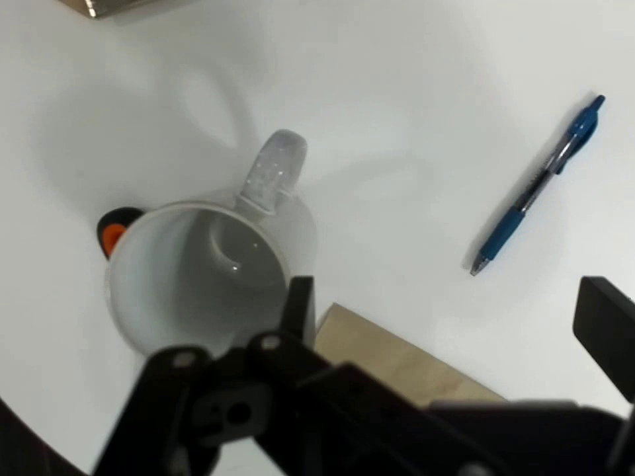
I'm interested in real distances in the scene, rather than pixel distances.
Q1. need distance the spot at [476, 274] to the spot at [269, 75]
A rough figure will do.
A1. about 19 cm

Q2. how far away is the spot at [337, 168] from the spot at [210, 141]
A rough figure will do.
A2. about 9 cm

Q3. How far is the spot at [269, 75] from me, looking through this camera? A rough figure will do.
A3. about 32 cm

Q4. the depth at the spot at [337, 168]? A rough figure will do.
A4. about 33 cm

